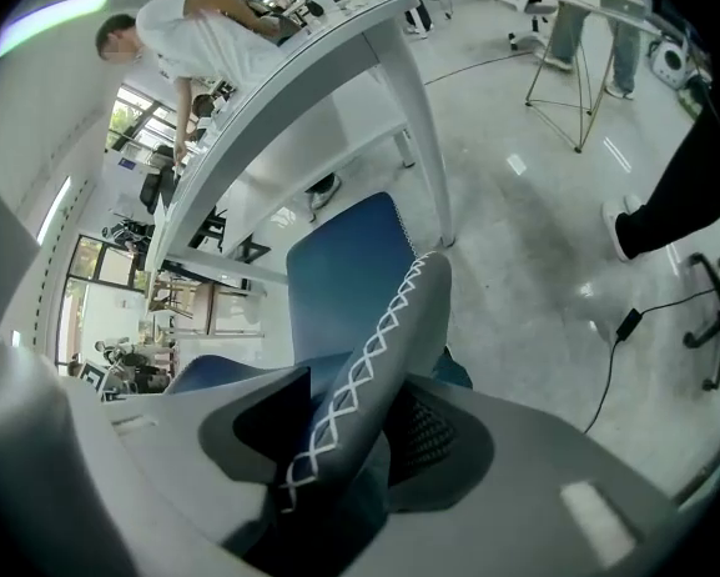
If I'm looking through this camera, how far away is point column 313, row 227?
I'd estimate 1.166 m.

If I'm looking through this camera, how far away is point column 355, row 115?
I'd estimate 0.342 m.

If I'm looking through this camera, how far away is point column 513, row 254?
I'd estimate 0.626 m.

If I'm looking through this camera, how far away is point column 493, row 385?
I'd estimate 0.592 m.

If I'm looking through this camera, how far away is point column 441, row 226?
I'd estimate 0.608 m.

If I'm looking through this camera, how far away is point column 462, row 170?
I'd estimate 0.758 m.

